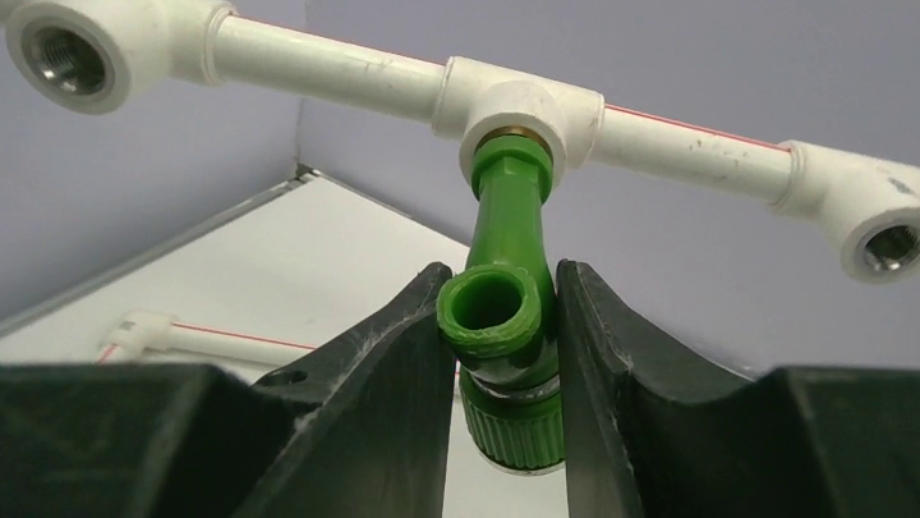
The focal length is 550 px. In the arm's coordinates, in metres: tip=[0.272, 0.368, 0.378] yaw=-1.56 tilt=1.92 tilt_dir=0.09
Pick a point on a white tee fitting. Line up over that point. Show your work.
White tee fitting: pixel (865, 197)
Going straight down, the gripper lands at: (507, 276)
Offset right in the picture ≈ 0.134 m
Offset up in the picture ≈ 0.064 m
Picture right, in the arm's axes = (cos(yaw), sin(yaw)) = (cos(-1.56), sin(-1.56)) = (0.011, -1.000)
Picture up, in the arm's axes = (-sin(yaw), cos(yaw)) = (1.000, 0.011)
Move = offset right × picture right + offset up × picture up = 0.134 × (0.011, -1.000) + 0.064 × (1.000, 0.011) = (0.065, -0.133) m
Goal = tip + move = (0.272, 0.368) + (0.065, -0.133) = (0.337, 0.235) m
Distance to move = √(0.065² + (-0.133)²) = 0.148 m
Already lined up (within 0.02 m)? 0.148 ≥ 0.02, so no
